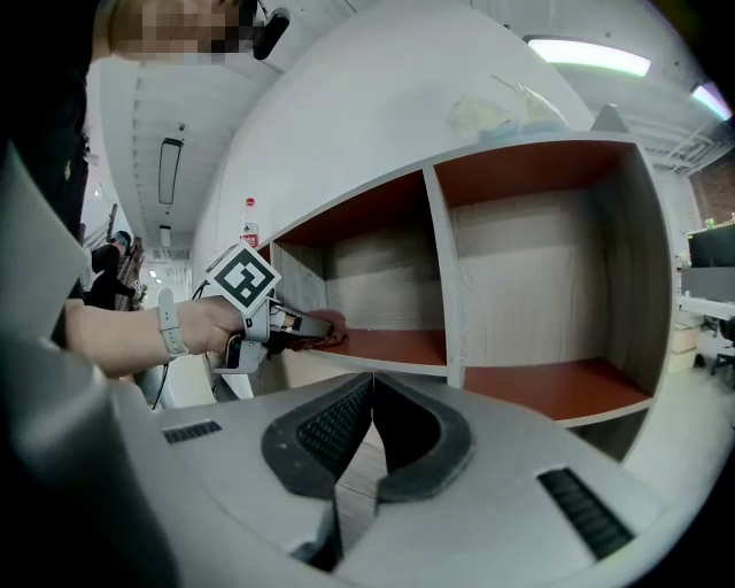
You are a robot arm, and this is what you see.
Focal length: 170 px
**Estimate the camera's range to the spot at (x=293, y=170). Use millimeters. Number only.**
475

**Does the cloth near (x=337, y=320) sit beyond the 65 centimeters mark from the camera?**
no

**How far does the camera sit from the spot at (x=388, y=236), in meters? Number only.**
0.326

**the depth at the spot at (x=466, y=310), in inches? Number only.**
10.2

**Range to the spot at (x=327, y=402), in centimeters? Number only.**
6.9

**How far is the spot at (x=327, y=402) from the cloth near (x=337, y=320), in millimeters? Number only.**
231

